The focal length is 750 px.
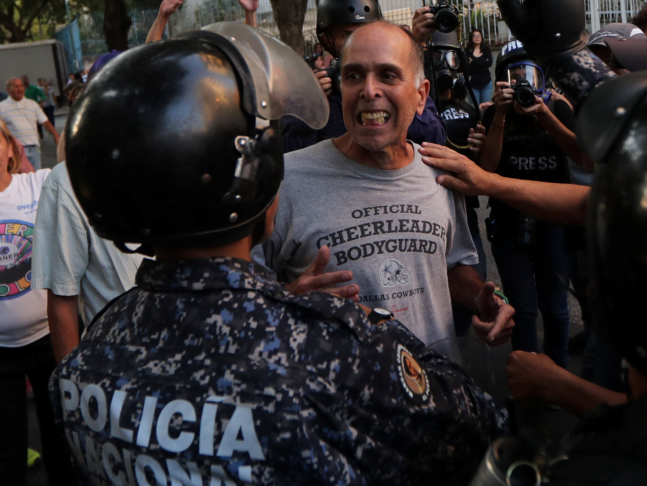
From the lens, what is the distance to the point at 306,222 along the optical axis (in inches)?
87.8

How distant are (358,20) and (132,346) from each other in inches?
118

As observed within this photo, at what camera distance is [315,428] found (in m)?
1.19

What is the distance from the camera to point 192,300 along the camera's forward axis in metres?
1.27

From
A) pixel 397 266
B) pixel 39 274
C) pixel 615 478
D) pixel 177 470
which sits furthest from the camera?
pixel 39 274

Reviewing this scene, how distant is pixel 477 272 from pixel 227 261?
1.24m

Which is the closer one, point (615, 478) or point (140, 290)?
point (615, 478)

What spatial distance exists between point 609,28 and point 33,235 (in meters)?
3.19

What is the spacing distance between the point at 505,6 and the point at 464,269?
86 cm

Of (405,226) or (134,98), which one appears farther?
(405,226)

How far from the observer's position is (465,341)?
2.85m

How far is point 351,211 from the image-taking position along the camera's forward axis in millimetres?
2220

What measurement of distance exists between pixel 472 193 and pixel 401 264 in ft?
1.09

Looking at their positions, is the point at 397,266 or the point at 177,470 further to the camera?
the point at 397,266

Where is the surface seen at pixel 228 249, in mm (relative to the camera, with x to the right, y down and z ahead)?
(-168, 7, 1361)

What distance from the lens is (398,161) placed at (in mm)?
2310

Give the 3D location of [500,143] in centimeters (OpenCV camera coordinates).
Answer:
(89, -50, 367)

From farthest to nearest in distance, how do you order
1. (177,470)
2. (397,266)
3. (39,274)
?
(39,274) > (397,266) > (177,470)

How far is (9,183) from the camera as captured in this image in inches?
124

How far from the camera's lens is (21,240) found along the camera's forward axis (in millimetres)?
3048

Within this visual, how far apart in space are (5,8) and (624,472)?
30.6 metres

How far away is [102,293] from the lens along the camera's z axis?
2.71m

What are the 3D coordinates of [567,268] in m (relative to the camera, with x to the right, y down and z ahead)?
(1.27, 0.12, 3.84)
